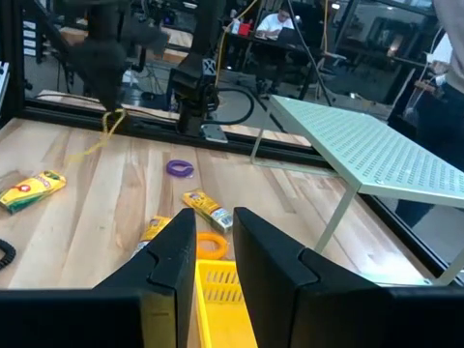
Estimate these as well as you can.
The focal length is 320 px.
Q: If a curtain were drawn across the photo starting from the left edge, would the yellow packet located at x=14, y=198 be hidden before the centre is?
A: yes
Q: To get the yellow packet located at x=14, y=198 more centred, should the arm rotate the camera a bit left?
A: yes
